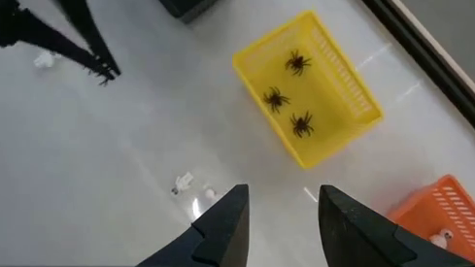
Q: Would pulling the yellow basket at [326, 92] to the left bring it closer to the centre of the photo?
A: yes
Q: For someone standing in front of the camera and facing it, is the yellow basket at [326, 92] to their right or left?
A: left
